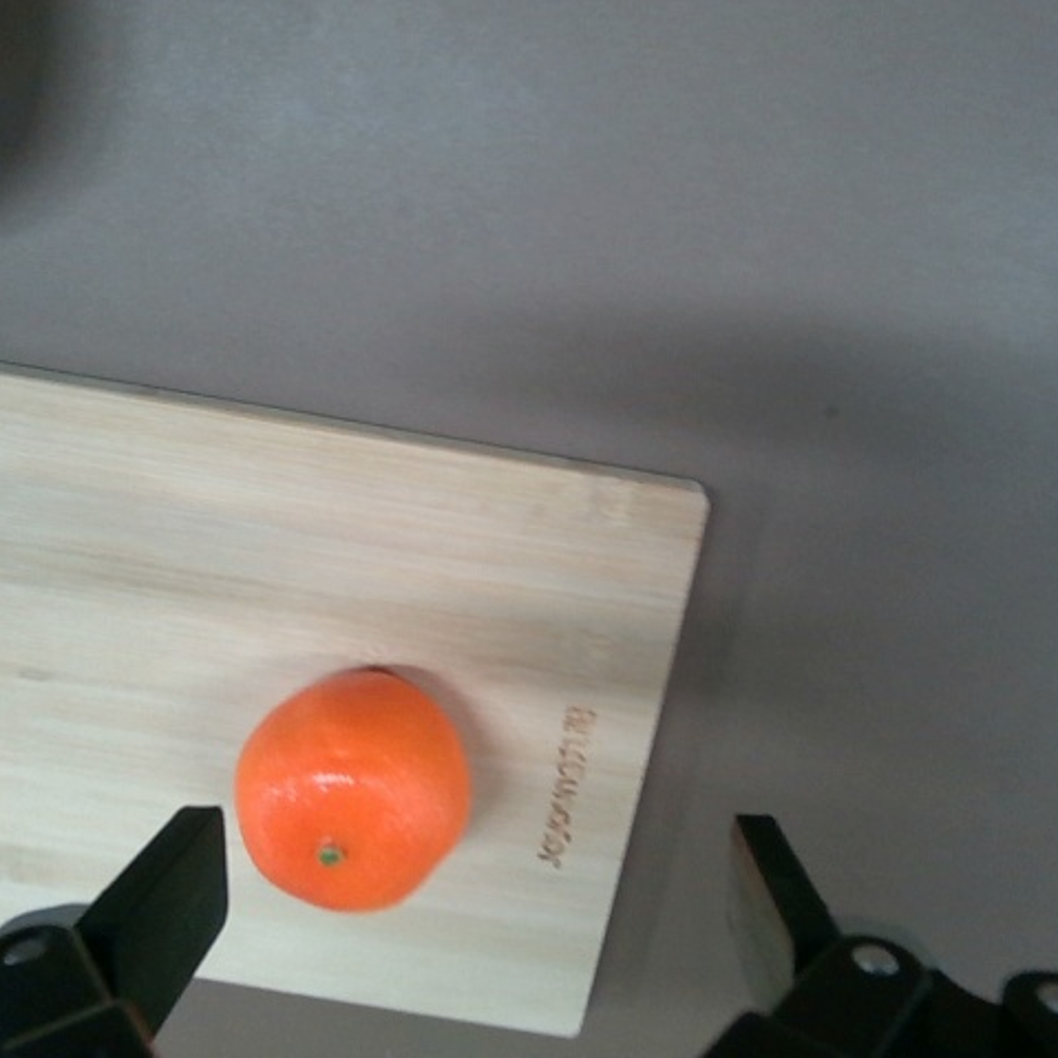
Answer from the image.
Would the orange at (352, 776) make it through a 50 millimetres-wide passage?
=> no
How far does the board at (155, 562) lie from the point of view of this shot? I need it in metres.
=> 0.290 metres
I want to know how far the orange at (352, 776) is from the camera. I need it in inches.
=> 10.1 inches
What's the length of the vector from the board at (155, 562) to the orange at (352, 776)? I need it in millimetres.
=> 103 millimetres
